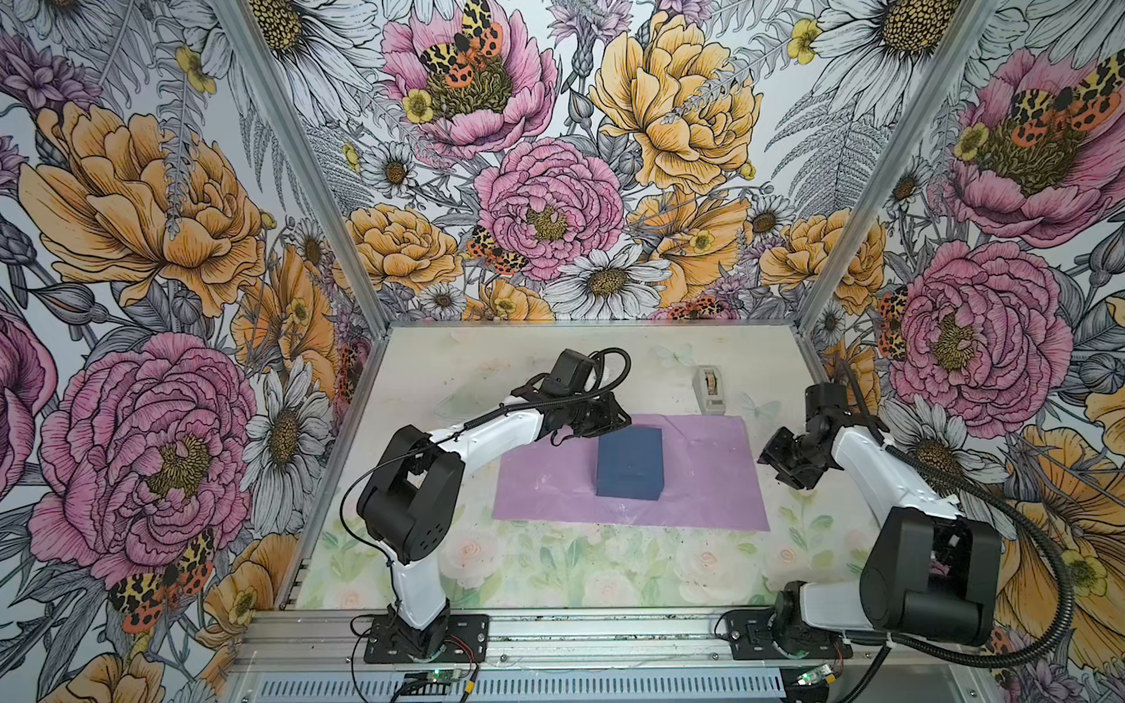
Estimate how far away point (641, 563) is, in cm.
83.9
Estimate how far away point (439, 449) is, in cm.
51.6
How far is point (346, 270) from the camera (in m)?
1.10
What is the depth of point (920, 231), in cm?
87.7
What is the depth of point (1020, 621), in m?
0.68
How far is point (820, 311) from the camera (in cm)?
122.2
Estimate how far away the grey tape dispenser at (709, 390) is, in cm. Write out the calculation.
Endpoints: (709, 365), (709, 414)
True size ≈ 11.9 cm
Size in the image = 414 - 365 = 49 px
Focal length ≈ 450 px
Distance from the camera = focal length × true size / size in the image = 450 × 11.9 / 49 = 109.3 cm
